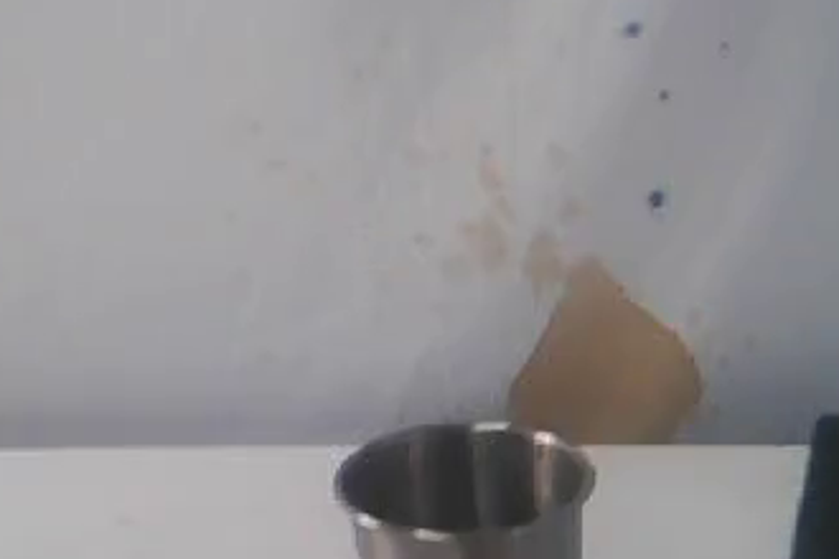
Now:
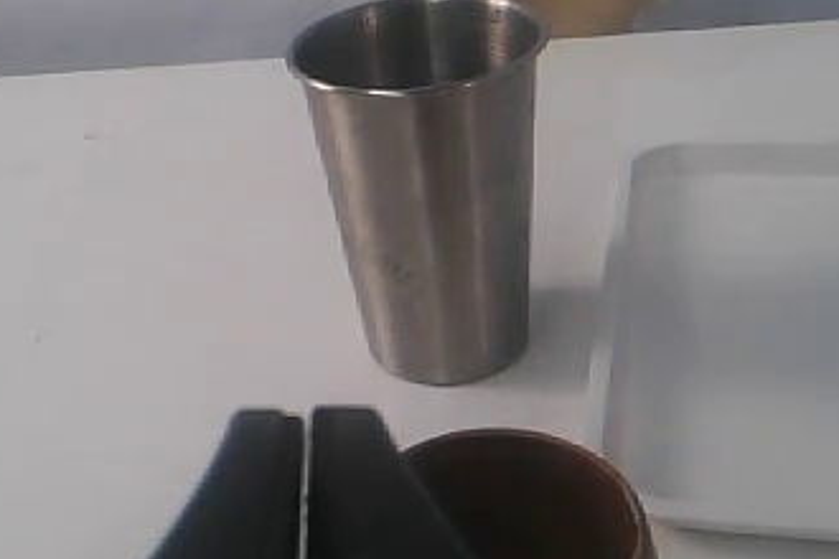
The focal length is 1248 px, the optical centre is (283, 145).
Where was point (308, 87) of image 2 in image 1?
[355, 522]
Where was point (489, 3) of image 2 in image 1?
[534, 438]
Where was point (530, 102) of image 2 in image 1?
[576, 549]
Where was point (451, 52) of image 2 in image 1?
[495, 486]
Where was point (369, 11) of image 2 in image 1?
[415, 438]
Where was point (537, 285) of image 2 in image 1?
out of view
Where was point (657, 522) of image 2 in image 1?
out of view
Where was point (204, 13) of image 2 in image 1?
[247, 400]
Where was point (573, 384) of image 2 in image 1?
out of view
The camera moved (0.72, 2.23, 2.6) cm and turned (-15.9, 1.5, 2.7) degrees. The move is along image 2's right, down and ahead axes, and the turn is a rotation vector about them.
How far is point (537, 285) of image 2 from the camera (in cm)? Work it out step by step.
Match in image 1: out of view, so can't triangulate
Depth ≈ 48.2 cm
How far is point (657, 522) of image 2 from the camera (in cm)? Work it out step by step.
Match in image 1: out of view, so can't triangulate
Depth ≈ 35.9 cm
